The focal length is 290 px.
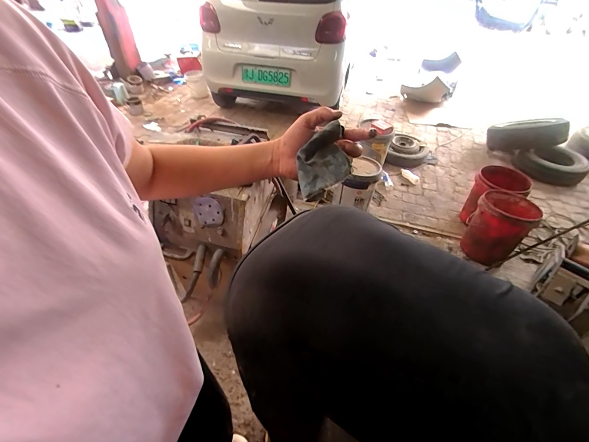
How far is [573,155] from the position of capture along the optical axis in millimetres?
2066

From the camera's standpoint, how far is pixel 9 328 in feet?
0.524

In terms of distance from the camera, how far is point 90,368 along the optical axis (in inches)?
8.12

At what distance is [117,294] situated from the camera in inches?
8.91

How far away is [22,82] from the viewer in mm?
187

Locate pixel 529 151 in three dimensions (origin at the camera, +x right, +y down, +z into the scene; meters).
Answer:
(1.778, -0.529, 2.228)

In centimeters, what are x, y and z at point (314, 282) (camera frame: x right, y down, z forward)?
(3.5, 10.9, 52.0)

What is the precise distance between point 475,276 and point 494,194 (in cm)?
147.6

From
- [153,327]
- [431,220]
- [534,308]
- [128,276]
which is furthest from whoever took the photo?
[431,220]

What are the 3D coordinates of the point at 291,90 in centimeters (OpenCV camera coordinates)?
(-3.0, -120.6, 271.5)

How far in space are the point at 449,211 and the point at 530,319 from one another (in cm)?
183.5

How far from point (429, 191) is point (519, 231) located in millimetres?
811

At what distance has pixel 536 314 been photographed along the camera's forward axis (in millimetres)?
445

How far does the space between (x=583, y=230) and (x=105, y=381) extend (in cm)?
247.9

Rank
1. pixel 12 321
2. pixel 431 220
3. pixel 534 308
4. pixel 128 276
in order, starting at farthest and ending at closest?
1. pixel 431 220
2. pixel 534 308
3. pixel 128 276
4. pixel 12 321

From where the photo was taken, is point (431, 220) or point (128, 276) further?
point (431, 220)

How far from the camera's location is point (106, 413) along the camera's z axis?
0.729 feet

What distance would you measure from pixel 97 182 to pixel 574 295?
195.9 centimetres

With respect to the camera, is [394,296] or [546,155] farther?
[546,155]

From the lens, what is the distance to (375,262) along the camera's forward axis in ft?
1.548

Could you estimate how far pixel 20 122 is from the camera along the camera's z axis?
17.3 cm

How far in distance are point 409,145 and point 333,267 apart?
7.437 ft

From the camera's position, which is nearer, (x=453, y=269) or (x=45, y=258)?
(x=45, y=258)
